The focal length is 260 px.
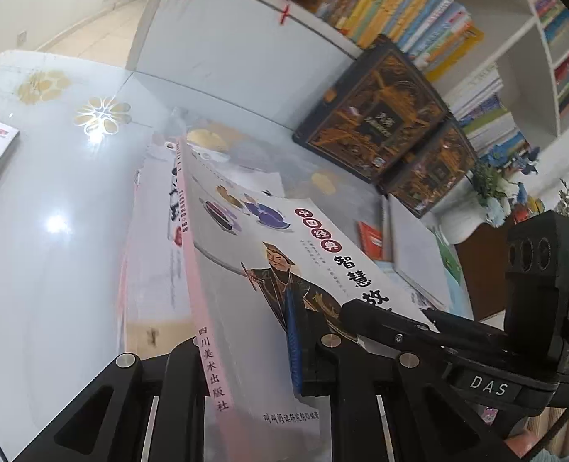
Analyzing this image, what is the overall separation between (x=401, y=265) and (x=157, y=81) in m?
0.455

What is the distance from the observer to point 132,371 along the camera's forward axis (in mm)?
59

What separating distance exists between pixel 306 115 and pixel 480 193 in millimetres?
560

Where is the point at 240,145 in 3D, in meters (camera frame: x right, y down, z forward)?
(-0.057, -0.114, 0.322)

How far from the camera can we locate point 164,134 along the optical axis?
25.5 centimetres

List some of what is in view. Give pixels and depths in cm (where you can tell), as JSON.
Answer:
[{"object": "book", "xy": [269, 281]}, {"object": "shelf", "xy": [227, 19], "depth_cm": 24.0}, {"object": "table", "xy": [40, 219]}]

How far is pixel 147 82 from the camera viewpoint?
0.281 metres

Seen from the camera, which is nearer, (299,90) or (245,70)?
(245,70)

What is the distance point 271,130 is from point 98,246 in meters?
0.309

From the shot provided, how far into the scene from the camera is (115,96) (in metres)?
0.237

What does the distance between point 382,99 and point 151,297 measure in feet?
1.319

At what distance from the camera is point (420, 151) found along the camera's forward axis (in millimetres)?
440

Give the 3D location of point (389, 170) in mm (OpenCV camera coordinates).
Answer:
(219, -124, 487)

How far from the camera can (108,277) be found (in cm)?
15.7

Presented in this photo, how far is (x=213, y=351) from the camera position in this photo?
7.1 centimetres

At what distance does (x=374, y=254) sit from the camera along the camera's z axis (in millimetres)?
361

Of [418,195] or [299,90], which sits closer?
[299,90]
